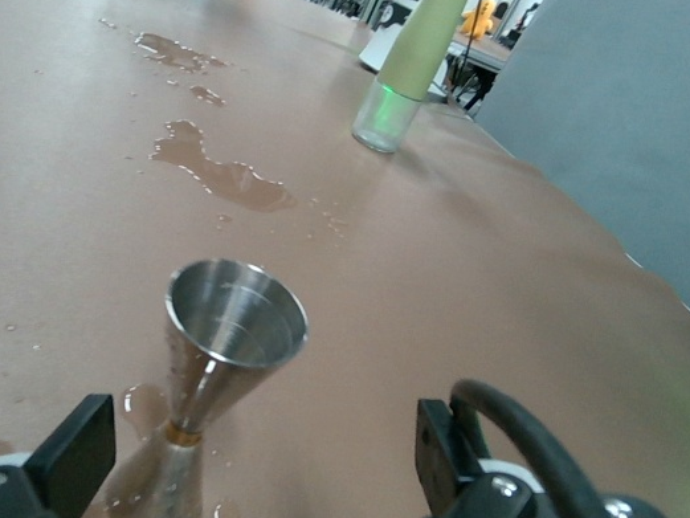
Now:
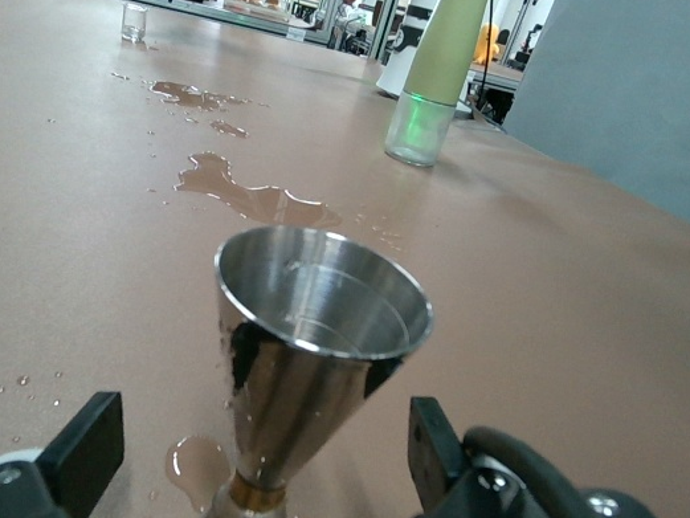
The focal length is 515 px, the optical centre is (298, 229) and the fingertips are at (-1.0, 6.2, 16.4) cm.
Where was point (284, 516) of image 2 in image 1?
[200, 451]
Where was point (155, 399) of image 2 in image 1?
[116, 352]
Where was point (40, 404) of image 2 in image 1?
[24, 347]
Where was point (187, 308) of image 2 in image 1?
[149, 275]
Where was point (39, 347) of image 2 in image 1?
[23, 300]
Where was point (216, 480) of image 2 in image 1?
[157, 418]
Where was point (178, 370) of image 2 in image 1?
[136, 329]
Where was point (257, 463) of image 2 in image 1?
[184, 417]
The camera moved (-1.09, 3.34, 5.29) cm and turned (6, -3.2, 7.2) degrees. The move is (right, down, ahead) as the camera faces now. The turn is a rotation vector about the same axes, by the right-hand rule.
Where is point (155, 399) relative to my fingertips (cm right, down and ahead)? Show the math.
Same point in image 1: (116, 352)
Lens distortion: small
Without the rotation = (116, 352) rotated by (-6, 3.2, -7.2) degrees = (163, 429)
Parallax in y = 429 - 399 = 30 px
Pixels from centre = 429 - 229 = 200 px
Depth = (focal length * move down - pixels from centre * move ahead) / parallax = (515 * 3.34 - 200 * 5.29) / 30 = (1720.1 - 1058) / 30 = 662.1 / 30 = 22.1 cm
Right of the camera = (x - centre x) * depth / focal length = (155 - 298) * 22.1 / 515 = -6.1 cm
Down from the camera = (y - centre y) * depth / focal length = (399 - 229) * 22.1 / 515 = 7.3 cm
Offset = (right, down, depth) - fingertips = (-6.1, 7.3, 22.1) - (-1.0, 6.2, 16.4) = (-5.1, 1.1, 5.7) cm
Between the fingers? no
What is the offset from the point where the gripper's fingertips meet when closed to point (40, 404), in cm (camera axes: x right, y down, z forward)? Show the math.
Same point in image 1: (24, 347)
Lens distortion: small
Without the rotation = (24, 347) rotated by (-6, 3.2, -7.2) degrees = (72, 433)
Parallax in x = 72 - 40 = 32 px
Pixels from centre = 72 - 298 = -226 px
Depth = (focal length * move right - pixels from centre * move ahead) / parallax = (515 * (-1.09) - (-226) * 5.29) / 32 = (-561.35 - (-1195.54)) / 32 = 634.19 / 32 = 19.8 cm
Right of the camera = (x - centre x) * depth / focal length = (40 - 298) * 19.8 / 515 = -9.9 cm
Down from the camera = (y - centre y) * depth / focal length = (404 - 229) * 19.8 / 515 = 6.7 cm
Offset = (right, down, depth) - fingertips = (-9.9, 6.7, 19.8) - (-1.0, 6.2, 16.4) = (-8.9, 0.5, 3.4) cm
Between the fingers? no
